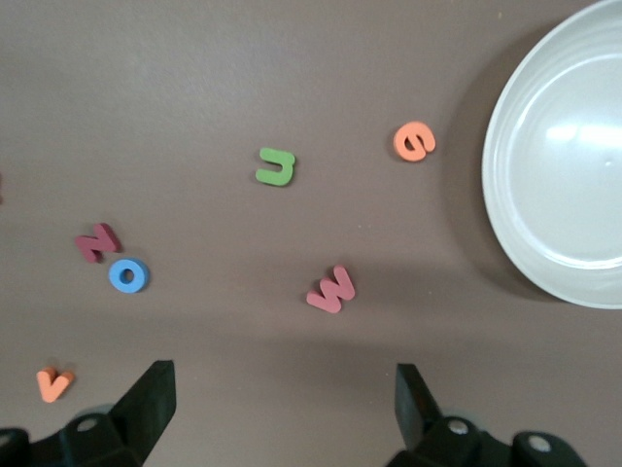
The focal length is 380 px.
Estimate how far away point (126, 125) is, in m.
0.259
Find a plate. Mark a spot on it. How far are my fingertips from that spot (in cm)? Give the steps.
Where the fingertips would meet: pixel (288, 372), depth ~ 16.4 cm
Plate: pixel (551, 162), depth ~ 25.8 cm
Forward = object depth - fingertip depth = 25.8 - 16.4 = 9.4 cm
Right of the fingertips ~ 17.5 cm
Down from the fingertips ~ -11.0 cm
Total distance = sqrt(forward**2 + right**2 + down**2) = sqrt(9.4**2 + 17.5**2 + (-11.0)**2) = 22.7 cm
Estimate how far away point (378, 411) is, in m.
0.295
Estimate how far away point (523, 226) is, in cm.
26.3
